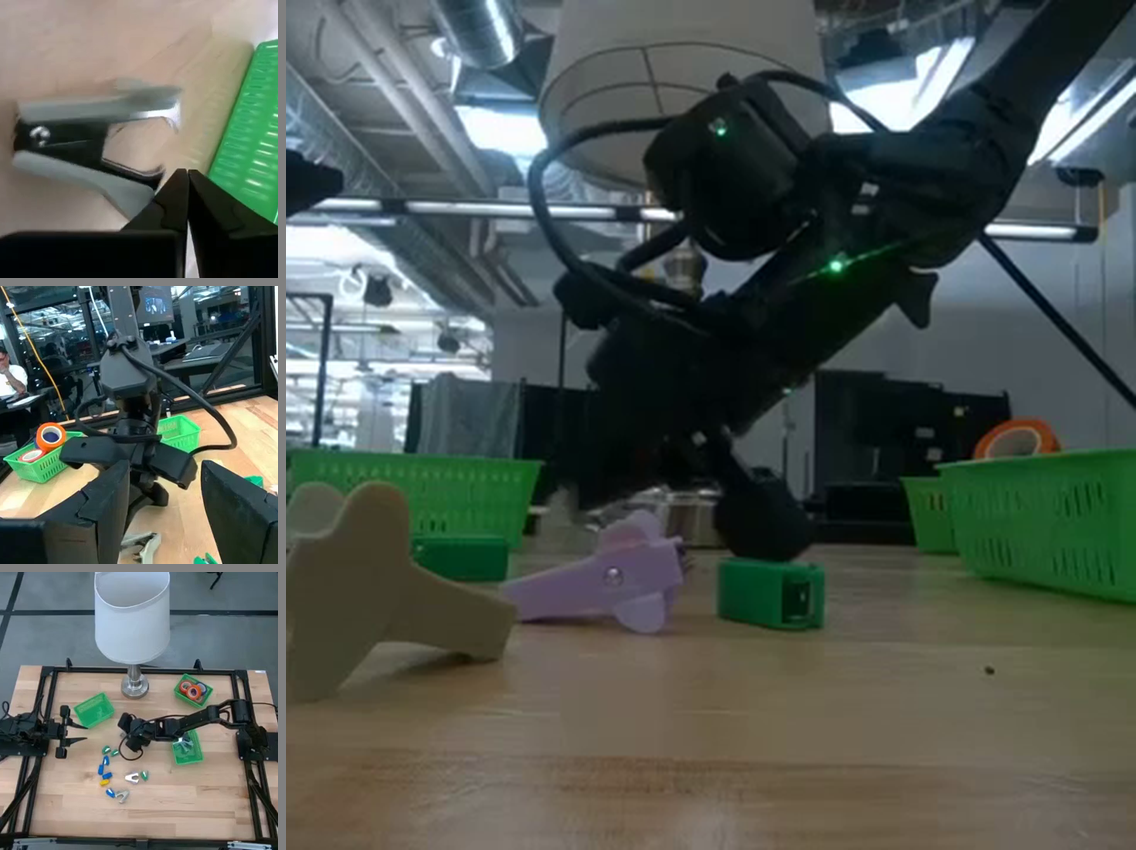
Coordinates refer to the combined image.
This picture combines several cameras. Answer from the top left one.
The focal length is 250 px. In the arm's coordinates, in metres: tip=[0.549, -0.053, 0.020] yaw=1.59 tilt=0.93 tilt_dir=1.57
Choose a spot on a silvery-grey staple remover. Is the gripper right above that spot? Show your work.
Silvery-grey staple remover: at (86, 150)
Where the gripper would land: (138, 163)
Gap right in the picture: about -0.036 m
Gap up in the picture: about 0.023 m
Picture right, in the arm's axes = (cos(yaw), sin(yaw)) = (cos(1.59), sin(1.59)) = (-0.019, 1.000)
Picture up, in the arm's axes = (-sin(yaw), cos(yaw)) = (-1.000, -0.019)
Move = gap right * picture right + gap up * picture up = -0.036 * (-0.019, 1.000) + 0.023 * (-1.000, -0.019) = (-0.022, -0.036) m
Goal = tip + move = (0.549, -0.053) + (-0.022, -0.036) = (0.527, -0.089) m
Distance to move = sqrt((-0.022)^2 + (-0.036)^2) = 0.042 m
Lined up (within 0.02 m)? 0.042 >= 0.02, so no
